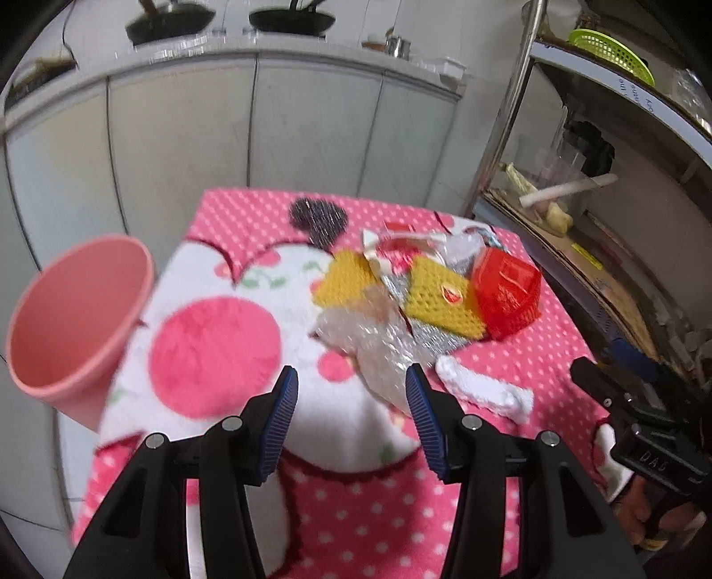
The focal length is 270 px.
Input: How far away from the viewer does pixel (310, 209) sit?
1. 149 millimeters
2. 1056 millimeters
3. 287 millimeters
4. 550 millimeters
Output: 3
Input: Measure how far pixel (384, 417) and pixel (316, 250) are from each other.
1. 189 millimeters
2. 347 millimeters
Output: 1
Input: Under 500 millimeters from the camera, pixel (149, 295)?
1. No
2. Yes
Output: 2
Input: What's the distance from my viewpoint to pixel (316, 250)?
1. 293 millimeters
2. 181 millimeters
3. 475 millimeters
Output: 1
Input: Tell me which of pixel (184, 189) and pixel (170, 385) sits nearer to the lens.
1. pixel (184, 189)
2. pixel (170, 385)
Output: 2
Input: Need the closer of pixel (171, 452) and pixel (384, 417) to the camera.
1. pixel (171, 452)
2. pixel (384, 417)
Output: 1
